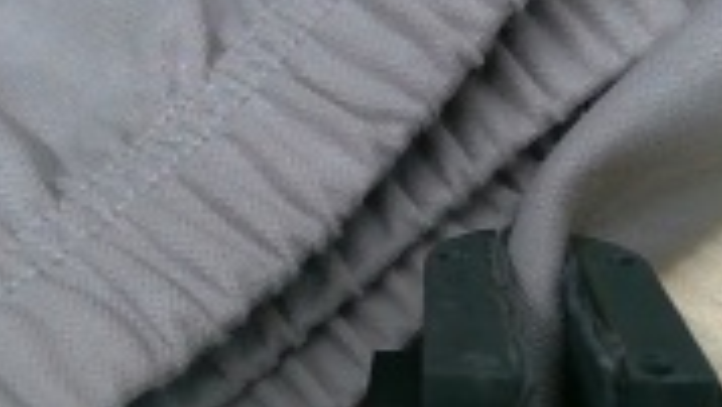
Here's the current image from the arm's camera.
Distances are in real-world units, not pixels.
**Question:** How far would I have to move to get from the point at [715, 110] to the point at [389, 239] in a straight line?
**Answer:** 4.1 cm

**Question:** Say the depth of the point at [715, 110].
**Answer:** 8.6 cm

**Question:** If I'm looking through this camera, how far away is the point at [590, 231]?
**Answer:** 9.4 cm

**Question:** Which is closer: the point at [566, 324], the point at [389, 239]?
**Answer:** the point at [566, 324]

**Question:** Which is nearer in depth, the point at [498, 308] or the point at [248, 356]?
**Answer:** the point at [498, 308]

**Question:** For the log: distance between the point at [139, 231] and the point at [590, 231]?
**Answer:** 5.0 cm

**Question:** Tell me if the point at [139, 231] is nearer to the camera than 4 cm. Yes or no?
**Answer:** no

